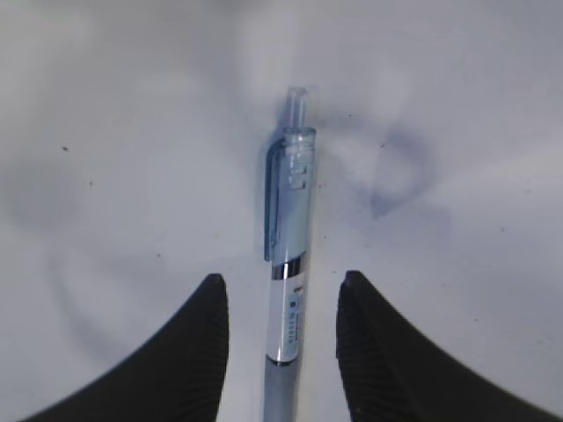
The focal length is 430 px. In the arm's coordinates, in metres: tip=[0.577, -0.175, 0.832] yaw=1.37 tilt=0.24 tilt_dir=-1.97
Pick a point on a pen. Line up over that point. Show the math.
Pen: pixel (290, 160)
Spot straight below the gripper: (295, 242)
Offset right in the image ~ -0.002 m
Offset up in the image ~ 0.027 m
Image right, in the arm's axes = (cos(yaw), sin(yaw)) = (cos(1.37), sin(1.37)) = (0.199, 0.980)
Image up, in the arm's axes = (-sin(yaw), cos(yaw)) = (-0.980, 0.199)
Move = offset right * image right + offset up * image up = -0.002 * (0.199, 0.980) + 0.027 * (-0.980, 0.199) = (-0.027, 0.003) m
New position = tip + move = (0.577, -0.175) + (-0.027, 0.003) = (0.550, -0.172) m
Length of the move = sqrt((-0.027)**2 + 0.003**2) = 0.027 m
Lined up already (within 0.02 m)? 0.027 >= 0.02, so no
